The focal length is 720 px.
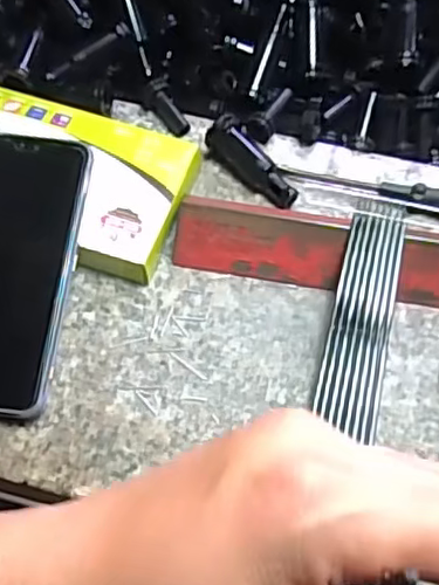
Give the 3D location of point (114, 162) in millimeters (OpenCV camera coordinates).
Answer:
(-61, -75, 424)

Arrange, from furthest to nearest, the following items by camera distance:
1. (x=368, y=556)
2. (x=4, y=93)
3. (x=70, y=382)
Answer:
(x=4, y=93) > (x=70, y=382) > (x=368, y=556)

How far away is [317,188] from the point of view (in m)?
0.448

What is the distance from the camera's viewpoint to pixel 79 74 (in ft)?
1.529

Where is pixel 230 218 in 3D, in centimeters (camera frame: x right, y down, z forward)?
(0.6, -4.1, 40.6)

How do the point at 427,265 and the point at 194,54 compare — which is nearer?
the point at 427,265

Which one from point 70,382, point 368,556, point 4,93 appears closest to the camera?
point 368,556

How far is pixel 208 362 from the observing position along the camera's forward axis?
0.385 metres

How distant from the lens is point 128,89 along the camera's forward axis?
49.1cm

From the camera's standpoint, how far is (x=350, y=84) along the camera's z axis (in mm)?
490

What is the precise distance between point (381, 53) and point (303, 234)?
0.150 meters

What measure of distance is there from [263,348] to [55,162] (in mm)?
155

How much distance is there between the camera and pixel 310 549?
133 millimetres

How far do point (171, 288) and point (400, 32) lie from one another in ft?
0.736

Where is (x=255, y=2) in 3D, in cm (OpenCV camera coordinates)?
(2.3, -18.5, 48.2)

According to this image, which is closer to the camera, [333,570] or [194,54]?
[333,570]

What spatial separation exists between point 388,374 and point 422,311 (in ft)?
0.152

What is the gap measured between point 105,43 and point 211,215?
0.147 metres

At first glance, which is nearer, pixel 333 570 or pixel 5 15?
pixel 333 570

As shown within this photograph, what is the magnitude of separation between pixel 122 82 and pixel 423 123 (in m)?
0.197

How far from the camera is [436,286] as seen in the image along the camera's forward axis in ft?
1.326

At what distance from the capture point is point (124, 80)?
48.9 centimetres

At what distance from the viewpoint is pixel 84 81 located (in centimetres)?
47.3
